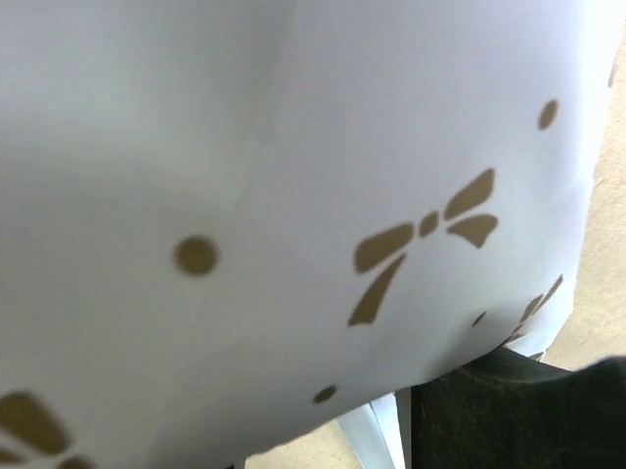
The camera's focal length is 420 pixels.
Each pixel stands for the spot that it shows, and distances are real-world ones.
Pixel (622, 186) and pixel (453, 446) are 14.7 cm apart.
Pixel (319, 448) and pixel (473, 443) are 16.9 cm apart.
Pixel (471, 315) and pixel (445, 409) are 1.9 cm apart.
